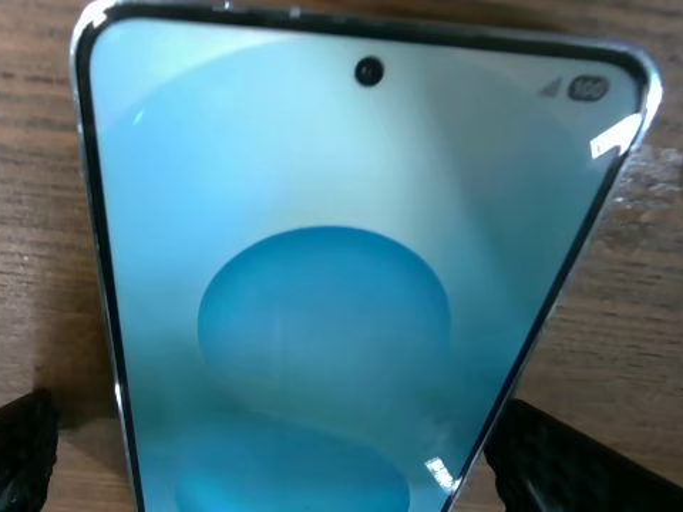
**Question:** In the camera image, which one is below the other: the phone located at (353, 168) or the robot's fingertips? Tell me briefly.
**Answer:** The robot's fingertips appear below the phone located at (353, 168) in the camera image.

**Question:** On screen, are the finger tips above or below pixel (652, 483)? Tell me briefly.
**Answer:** The finger tips appear above pixel (652, 483) in the picture.

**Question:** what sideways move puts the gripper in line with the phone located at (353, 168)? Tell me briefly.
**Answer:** Close to 1.0cm right.

